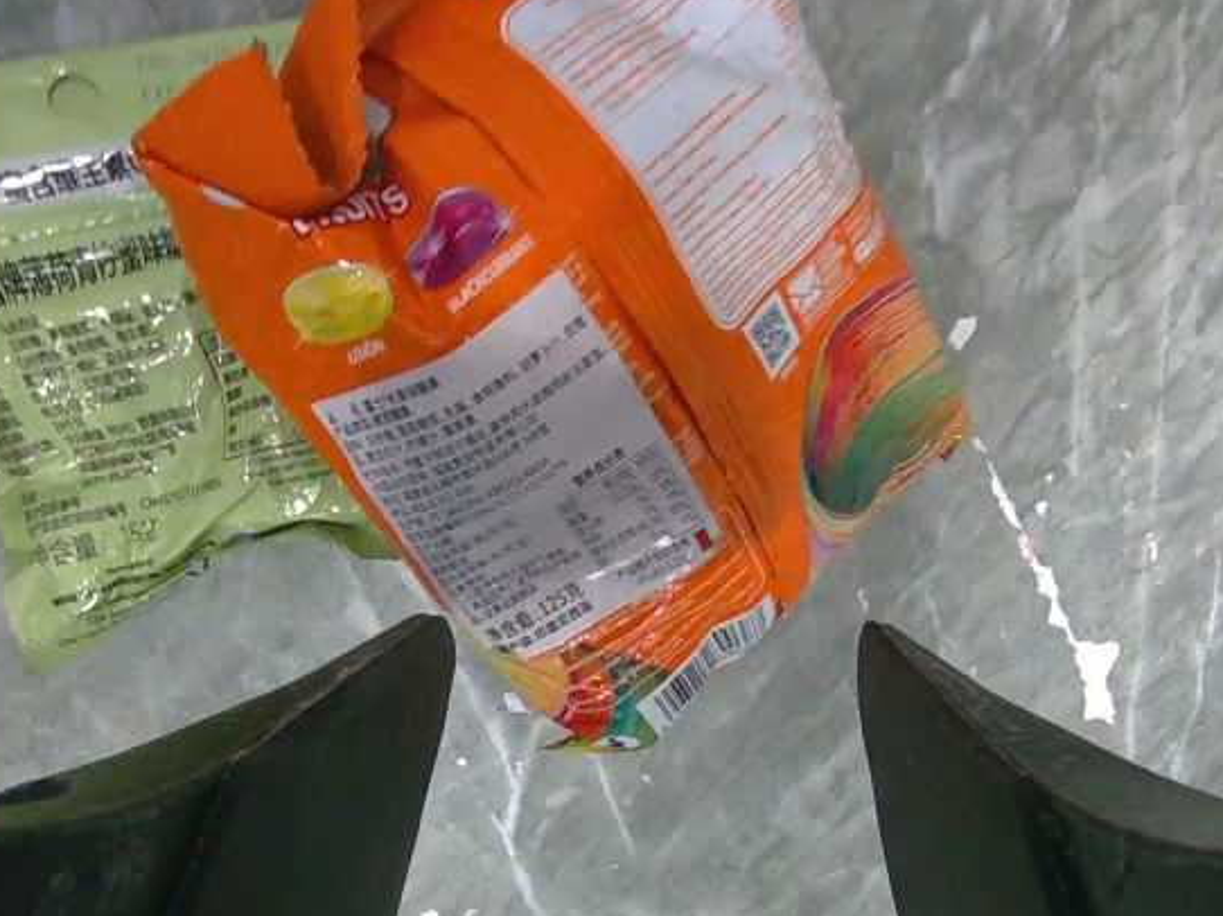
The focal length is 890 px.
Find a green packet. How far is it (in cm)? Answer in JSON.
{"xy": [93, 418], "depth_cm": 16.1}
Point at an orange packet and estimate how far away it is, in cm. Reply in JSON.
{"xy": [578, 373], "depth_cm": 14.2}
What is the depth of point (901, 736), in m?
0.122
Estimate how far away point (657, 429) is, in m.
0.151
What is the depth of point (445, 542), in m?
0.148
